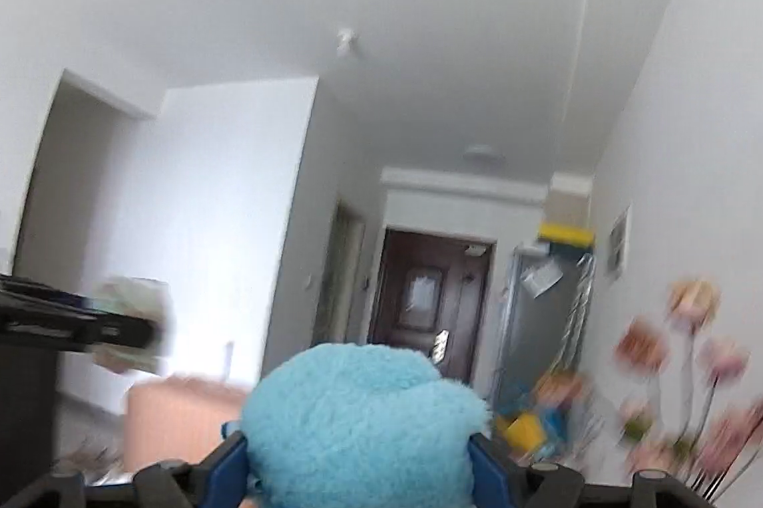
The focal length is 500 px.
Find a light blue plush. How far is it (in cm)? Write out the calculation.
Pixel: (356, 434)
Edge pixels: (248, 445), (468, 437)
Size in the image = √((468 - 248)² + (445 - 437)²) = 220 px
Actual size ≈ 6.1 cm
Distance = focal length · actual size / size in the image = 500 · 6.1 / 220 = 13.9 cm
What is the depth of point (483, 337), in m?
4.90
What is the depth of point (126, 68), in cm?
294.9
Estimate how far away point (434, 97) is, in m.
3.10
